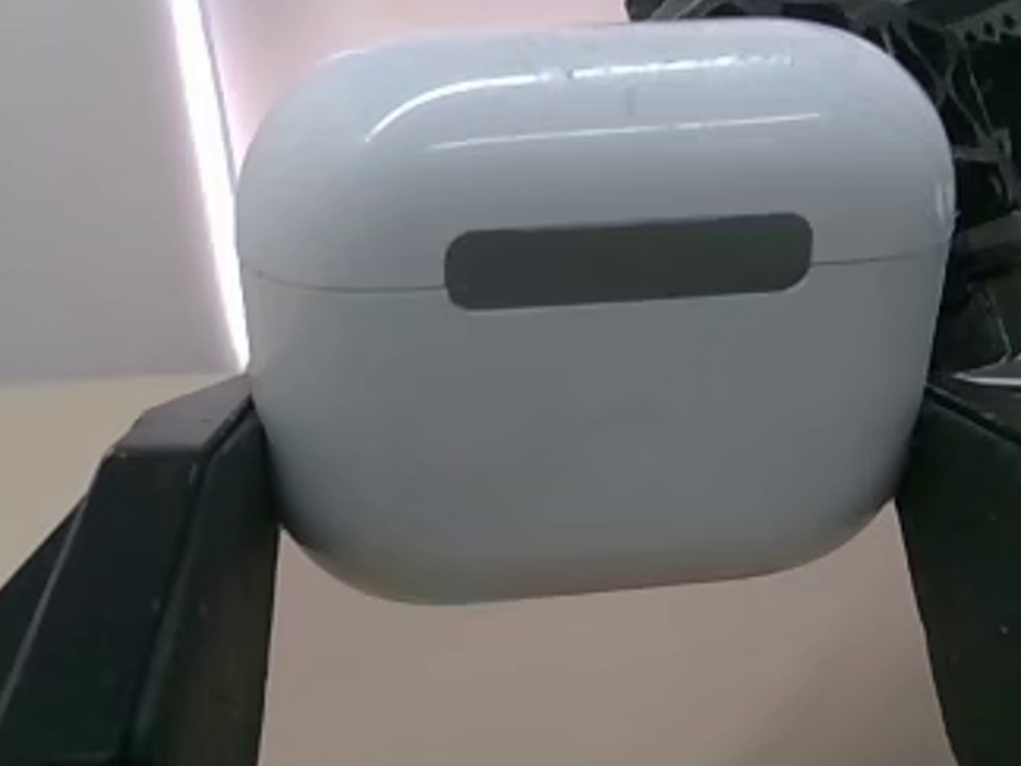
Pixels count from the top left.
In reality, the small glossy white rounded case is 1.9 inches wide.
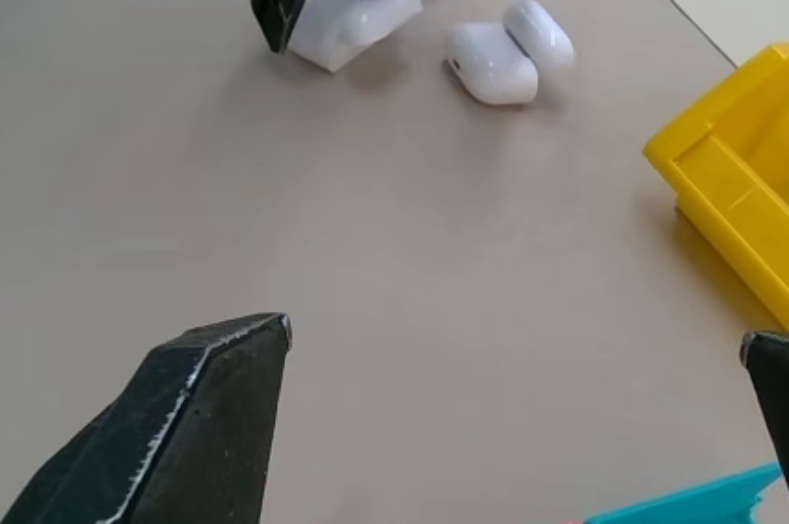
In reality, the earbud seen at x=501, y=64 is 2.0 inches wide.
